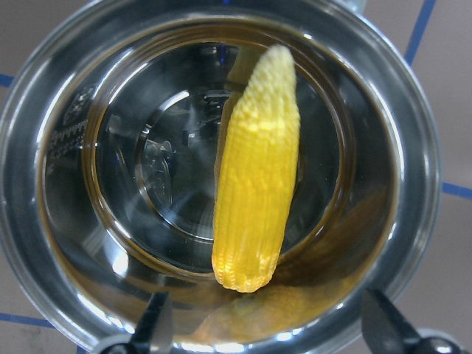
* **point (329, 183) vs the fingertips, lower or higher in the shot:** higher
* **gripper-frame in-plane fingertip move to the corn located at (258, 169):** 1 millimetre left / 58 millimetres up
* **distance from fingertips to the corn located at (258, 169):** 72 millimetres
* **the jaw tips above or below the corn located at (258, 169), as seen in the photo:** below
